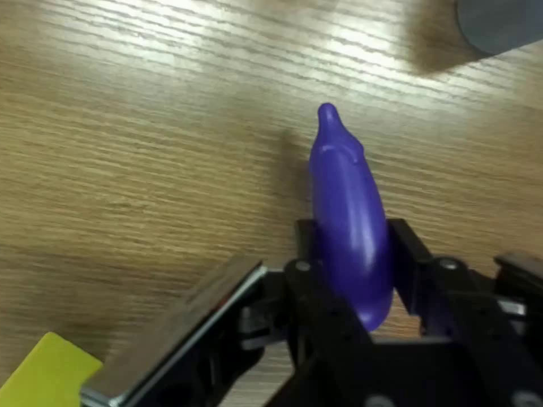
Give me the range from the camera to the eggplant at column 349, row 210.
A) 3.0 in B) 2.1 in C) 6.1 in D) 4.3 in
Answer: C
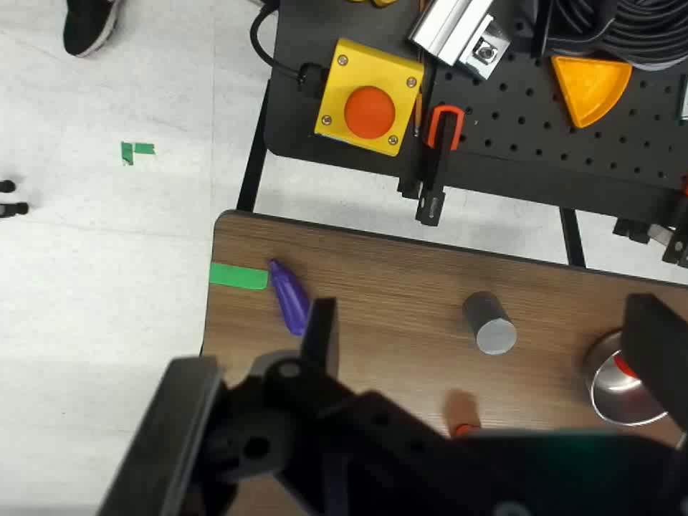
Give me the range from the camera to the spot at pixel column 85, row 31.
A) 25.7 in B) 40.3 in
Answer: B
